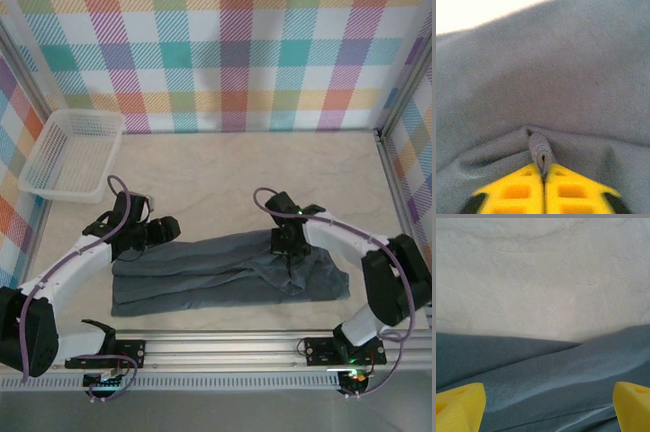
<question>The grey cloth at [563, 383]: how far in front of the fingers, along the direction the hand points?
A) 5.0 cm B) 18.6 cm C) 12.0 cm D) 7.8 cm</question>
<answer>D</answer>
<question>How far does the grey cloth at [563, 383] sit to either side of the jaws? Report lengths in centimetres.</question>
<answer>Right: 1.8 cm.</answer>
